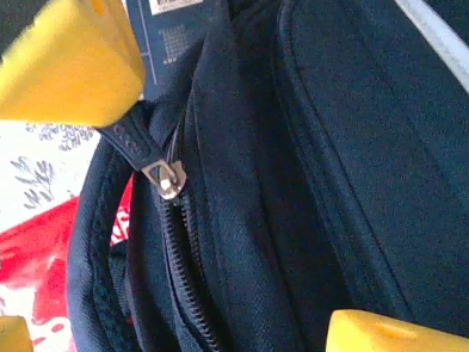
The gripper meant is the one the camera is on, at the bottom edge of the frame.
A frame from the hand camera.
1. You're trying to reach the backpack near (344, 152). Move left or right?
Right
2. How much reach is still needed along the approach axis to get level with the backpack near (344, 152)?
76 mm
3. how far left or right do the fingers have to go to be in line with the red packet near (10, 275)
84 mm left
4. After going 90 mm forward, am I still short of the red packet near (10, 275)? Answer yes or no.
Yes
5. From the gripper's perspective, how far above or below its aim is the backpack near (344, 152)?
6 mm up
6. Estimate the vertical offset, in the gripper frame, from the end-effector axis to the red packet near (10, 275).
82 mm down
